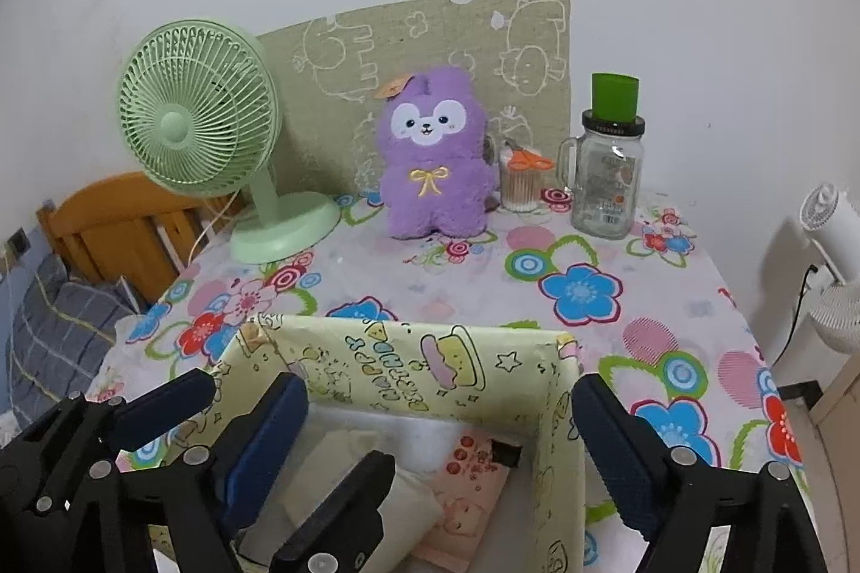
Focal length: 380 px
Query: Between the mint green desk fan and the image centre, which has the smaller pixel x-coordinate, the object or the centre?
A. the object
B. the centre
Result: A
Query: If the mint green desk fan were shoved straight away from the purple plush animal, which way would it slide in the camera's view, right or left?
A. left
B. right
Result: A
Query: Reading the image from its top edge downward, does the purple plush animal come before the pink packet at (466,487)?
A. yes
B. no
Result: A
Query: If they were matching objects, which would take up more pixels in this wrist-camera shot, the purple plush animal or the pink packet at (466,487)?
A. the pink packet
B. the purple plush animal
Result: A
Query: If the gripper always grabs whichever remaining object is closest to the camera, would it grab the pink packet at (466,487) earlier than the purple plush animal?
A. yes
B. no
Result: A
